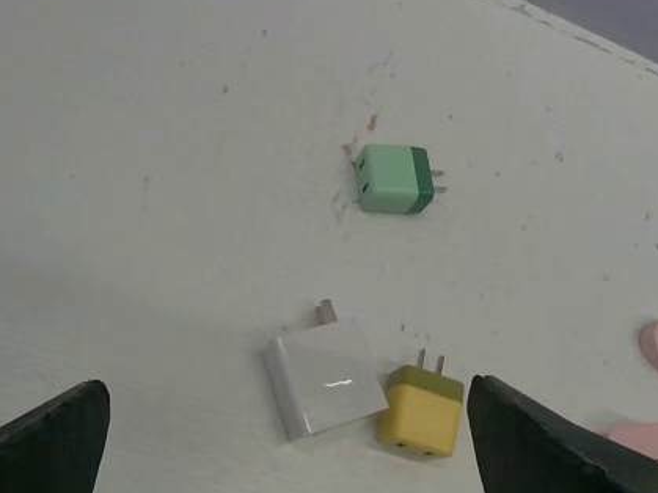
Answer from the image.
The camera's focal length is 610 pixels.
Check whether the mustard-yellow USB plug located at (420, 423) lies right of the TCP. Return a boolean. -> true
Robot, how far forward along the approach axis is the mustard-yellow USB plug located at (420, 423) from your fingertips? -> The mustard-yellow USB plug located at (420, 423): 9.1 cm.
